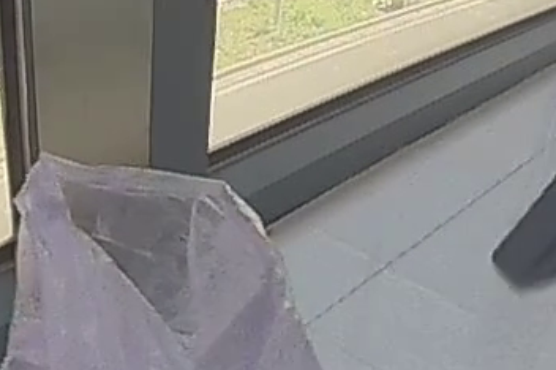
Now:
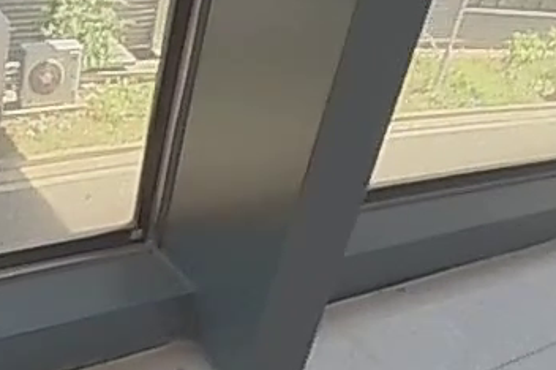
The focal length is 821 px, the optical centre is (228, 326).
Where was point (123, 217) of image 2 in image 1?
[7, 229]
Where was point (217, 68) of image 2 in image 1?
[52, 64]
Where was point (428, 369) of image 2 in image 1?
[310, 294]
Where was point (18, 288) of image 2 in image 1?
out of view
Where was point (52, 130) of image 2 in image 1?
out of view
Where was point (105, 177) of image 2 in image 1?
out of view
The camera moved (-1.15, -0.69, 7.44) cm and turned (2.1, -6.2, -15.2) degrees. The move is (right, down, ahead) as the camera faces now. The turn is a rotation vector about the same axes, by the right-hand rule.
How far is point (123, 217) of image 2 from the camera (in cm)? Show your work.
In image 1: (7, 229)
Lens distortion: small
With the camera's turn undone = (7, 229) rotated by (-2.1, 6.2, 15.2) degrees = (128, 219)
Disparity in x = 128 − 123 = 5 px, too small to triangulate
Depth ≈ 68.7 cm
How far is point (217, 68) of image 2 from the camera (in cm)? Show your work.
In image 1: (52, 64)
Lens distortion: too large to triangulate
Depth ≈ 55.8 cm
